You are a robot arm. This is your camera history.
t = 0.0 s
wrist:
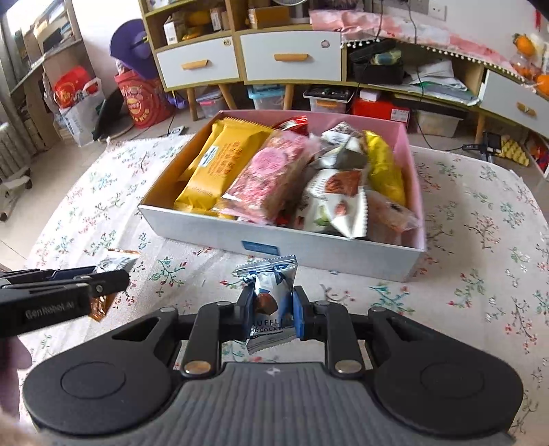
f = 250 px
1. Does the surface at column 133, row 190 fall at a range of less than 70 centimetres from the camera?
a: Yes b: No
a
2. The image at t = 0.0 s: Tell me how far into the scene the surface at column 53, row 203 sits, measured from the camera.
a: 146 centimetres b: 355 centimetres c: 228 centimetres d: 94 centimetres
d
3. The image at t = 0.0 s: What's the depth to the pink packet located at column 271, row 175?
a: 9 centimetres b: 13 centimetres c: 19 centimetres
c
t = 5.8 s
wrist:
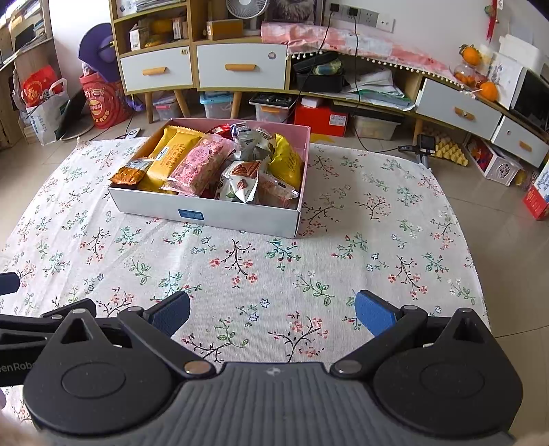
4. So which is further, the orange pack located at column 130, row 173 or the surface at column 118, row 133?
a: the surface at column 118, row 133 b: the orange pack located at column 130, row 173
a
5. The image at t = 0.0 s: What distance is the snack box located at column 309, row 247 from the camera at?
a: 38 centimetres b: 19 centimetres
b
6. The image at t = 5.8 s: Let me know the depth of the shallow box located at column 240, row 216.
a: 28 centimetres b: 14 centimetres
a
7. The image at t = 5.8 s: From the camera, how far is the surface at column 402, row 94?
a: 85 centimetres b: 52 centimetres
a
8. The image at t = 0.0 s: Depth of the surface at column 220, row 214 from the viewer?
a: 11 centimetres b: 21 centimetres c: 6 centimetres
b
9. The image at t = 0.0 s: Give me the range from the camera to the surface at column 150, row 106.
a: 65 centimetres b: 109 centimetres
b
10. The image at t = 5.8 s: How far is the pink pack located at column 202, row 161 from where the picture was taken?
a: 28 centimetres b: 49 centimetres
a
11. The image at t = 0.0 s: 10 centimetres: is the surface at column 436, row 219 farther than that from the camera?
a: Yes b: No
a
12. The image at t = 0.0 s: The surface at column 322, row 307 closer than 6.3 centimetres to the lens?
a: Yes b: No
b
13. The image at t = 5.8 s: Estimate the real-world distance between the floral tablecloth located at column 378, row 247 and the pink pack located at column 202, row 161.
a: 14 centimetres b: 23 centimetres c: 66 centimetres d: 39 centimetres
b
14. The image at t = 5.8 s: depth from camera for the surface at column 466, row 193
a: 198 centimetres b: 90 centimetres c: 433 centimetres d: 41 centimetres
b
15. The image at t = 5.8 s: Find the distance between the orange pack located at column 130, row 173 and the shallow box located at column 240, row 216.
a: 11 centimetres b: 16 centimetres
b
